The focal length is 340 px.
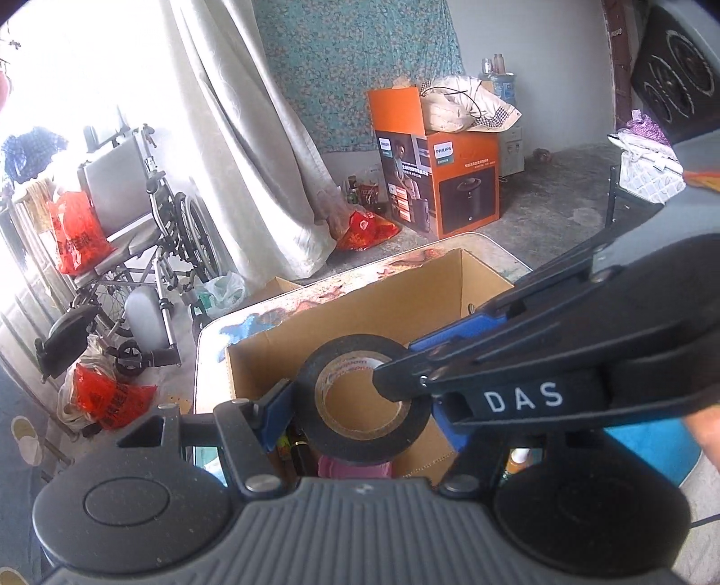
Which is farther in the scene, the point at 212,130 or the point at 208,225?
the point at 208,225

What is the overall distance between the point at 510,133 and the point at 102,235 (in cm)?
246.3

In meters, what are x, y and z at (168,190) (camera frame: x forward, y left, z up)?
(1.396, 0.958, 0.572)

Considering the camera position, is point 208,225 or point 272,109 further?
point 208,225

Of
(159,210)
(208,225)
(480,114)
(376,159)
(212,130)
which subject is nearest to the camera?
(212,130)

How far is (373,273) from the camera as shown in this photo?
635 mm

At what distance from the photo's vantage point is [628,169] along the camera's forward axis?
43.19 inches

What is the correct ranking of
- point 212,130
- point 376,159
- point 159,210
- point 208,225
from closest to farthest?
point 212,130, point 159,210, point 208,225, point 376,159

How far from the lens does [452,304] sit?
1.543 feet

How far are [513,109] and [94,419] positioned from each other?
2294 mm

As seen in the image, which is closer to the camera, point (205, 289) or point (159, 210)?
point (159, 210)

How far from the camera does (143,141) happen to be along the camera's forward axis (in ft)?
4.095

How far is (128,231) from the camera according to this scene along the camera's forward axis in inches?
53.62

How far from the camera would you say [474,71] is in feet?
6.024

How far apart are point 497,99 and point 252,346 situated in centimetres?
154.6

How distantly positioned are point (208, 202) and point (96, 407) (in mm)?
932

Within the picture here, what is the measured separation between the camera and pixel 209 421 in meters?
0.090

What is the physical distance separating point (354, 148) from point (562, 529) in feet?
6.980

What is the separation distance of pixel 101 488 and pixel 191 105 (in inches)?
50.54

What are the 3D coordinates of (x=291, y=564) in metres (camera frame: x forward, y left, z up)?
(0.040, 0.011, -0.040)

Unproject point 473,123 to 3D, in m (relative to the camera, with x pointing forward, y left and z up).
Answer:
(1.297, -0.497, 0.821)

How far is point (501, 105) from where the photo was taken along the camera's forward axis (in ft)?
4.162

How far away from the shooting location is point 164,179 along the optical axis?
134.9 centimetres
